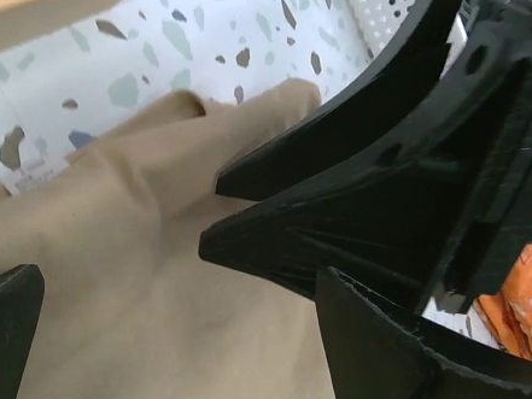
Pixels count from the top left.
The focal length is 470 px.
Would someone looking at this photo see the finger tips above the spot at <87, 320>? yes
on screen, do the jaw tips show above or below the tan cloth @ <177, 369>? above
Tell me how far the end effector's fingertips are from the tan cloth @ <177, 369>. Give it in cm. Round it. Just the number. 8
